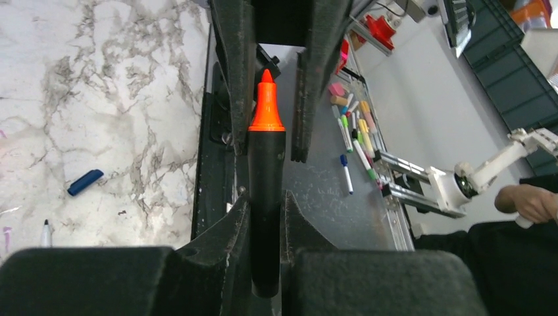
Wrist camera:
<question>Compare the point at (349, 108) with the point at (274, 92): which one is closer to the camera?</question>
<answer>Pretty sure it's the point at (274, 92).</answer>
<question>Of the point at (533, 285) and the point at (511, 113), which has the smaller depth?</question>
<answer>The point at (533, 285) is closer.</answer>
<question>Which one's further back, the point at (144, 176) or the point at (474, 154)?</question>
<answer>Probably the point at (474, 154).</answer>
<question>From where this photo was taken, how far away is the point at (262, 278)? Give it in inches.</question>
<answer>Approximately 4.9 in.</answer>
